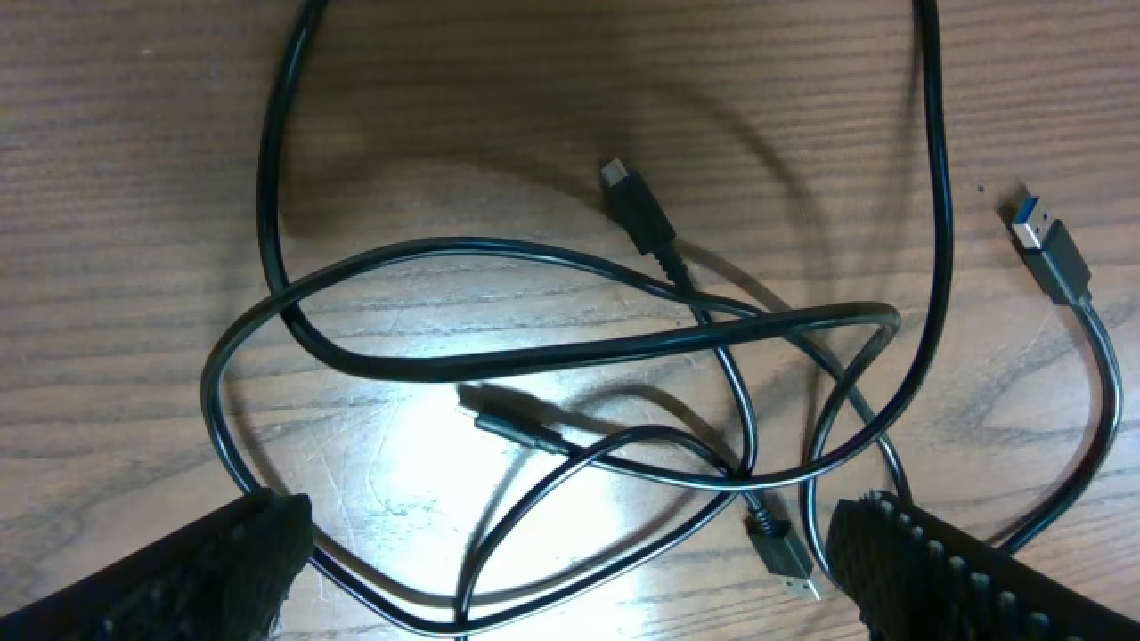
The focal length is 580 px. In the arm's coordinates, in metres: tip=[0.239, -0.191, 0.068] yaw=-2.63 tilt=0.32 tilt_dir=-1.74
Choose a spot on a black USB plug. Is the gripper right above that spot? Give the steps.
Black USB plug: at (1046, 248)
Spot straight below the gripper: (516, 381)
Gap right in the picture ≈ 0.168 m
Gap up in the picture ≈ 0.040 m
Picture right, in the arm's axes = (cos(yaw), sin(yaw)) = (cos(-2.63), sin(-2.63)) = (-0.872, -0.490)
Picture up, in the arm's axes = (-sin(yaw), cos(yaw)) = (0.490, -0.872)
Move = gap right × picture right + gap up × picture up = 0.168 × (-0.872, -0.490) + 0.040 × (0.490, -0.872) = (-0.127, -0.117) m
New position = tip + move = (0.239, -0.191) + (-0.127, -0.117) = (0.112, -0.308) m
Length of the move = √((-0.127)² + (-0.117)²) = 0.173 m
Lined up (within 0.02 m)? 0.173 ≥ 0.02, so no
